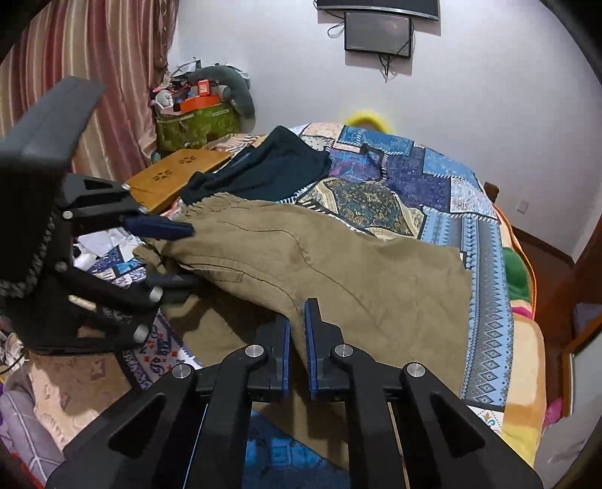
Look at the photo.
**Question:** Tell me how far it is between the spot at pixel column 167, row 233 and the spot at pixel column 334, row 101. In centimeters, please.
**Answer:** Approximately 153.7cm.

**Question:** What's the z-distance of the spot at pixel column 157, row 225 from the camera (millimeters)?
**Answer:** Approximately 145mm.

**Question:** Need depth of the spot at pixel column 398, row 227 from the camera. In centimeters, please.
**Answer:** Approximately 39.7cm.

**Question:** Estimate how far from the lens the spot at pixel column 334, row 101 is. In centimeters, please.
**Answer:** Approximately 129.6cm.

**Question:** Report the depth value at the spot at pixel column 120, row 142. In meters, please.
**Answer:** Approximately 1.216m.

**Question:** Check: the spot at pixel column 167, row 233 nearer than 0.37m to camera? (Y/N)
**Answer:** Y.

